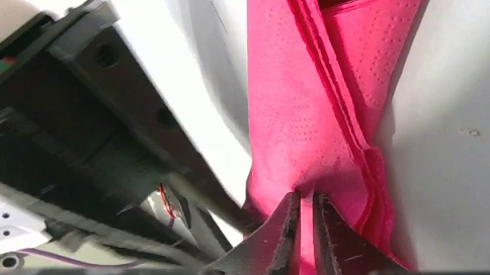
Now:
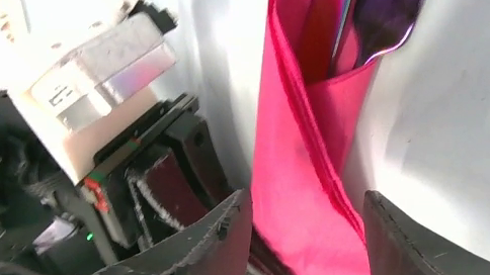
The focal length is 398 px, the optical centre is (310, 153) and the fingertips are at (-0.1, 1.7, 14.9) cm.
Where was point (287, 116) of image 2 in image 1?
[291, 52]
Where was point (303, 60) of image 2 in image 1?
out of view
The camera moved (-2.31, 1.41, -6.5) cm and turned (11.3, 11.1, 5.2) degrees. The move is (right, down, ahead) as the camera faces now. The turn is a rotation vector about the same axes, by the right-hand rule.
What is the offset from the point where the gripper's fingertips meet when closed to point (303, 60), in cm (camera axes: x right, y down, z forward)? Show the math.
Same point in image 1: out of view, so can't triangulate
Depth ≈ 16.7 cm
Right of the camera = (x - centre x) * depth / focal length = (303 - 310) * 16.7 / 398 = -0.3 cm
Down from the camera = (y - centre y) * depth / focal length = (60 - 153) * 16.7 / 398 = -3.9 cm
From the fingertips = (right, down, depth) - fingertips = (-0.3, -3.9, 16.7) - (-0.1, 1.7, 14.9) = (-0.2, -5.6, 1.8) cm
Is that point where the fingertips would close? no
